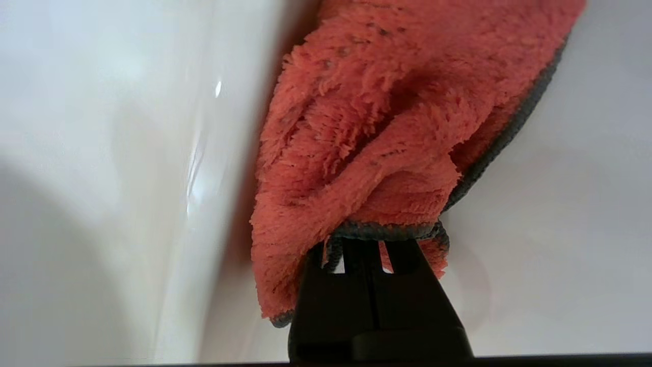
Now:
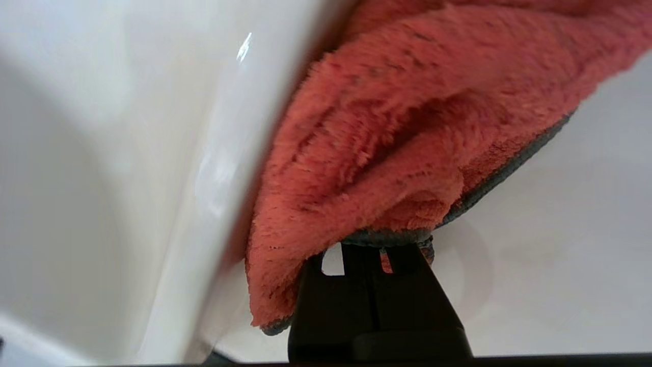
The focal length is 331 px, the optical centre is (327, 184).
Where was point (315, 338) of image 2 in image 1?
on the gripper
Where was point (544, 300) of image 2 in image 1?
[546, 342]
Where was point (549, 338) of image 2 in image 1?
out of view
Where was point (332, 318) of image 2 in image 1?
on the gripper
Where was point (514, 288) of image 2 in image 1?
[513, 330]
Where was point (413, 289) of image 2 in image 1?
on the gripper
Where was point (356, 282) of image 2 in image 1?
on the gripper
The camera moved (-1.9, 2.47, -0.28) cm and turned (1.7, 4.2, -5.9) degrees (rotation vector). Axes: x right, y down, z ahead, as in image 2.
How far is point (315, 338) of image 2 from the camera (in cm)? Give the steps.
Match in image 1: it moves with the camera, so can't triangulate
Estimated depth: about 6.8 cm
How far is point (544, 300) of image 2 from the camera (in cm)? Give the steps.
Match in image 1: (546, 342)
Lens distortion: small
Corrected for the turn = (546, 342) rotated by (-1.7, -4.2, 5.9) degrees = (499, 367)
Parallax in y = 367 - 300 = 67 px
Pixels from centre = 367 - 184 = 183 px
Depth = (focal length * move down - pixels from centre * move ahead) / parallax = (331 * 2.47 - 183 * (-0.28)) / 67 = (817.57 - (-51.24)) / 67 = 868.81 / 67 = 13.0 cm
